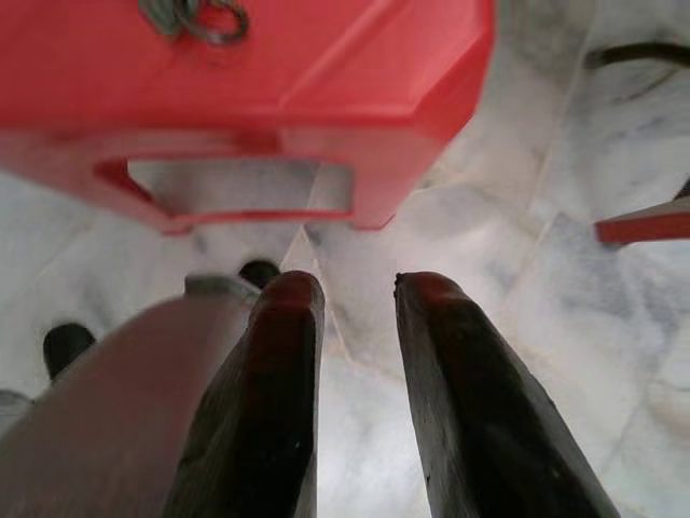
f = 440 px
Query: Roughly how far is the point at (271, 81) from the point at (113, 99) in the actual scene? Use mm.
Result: 67
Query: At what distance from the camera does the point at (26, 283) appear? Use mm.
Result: 607
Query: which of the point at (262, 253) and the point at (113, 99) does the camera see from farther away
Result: point at (262, 253)
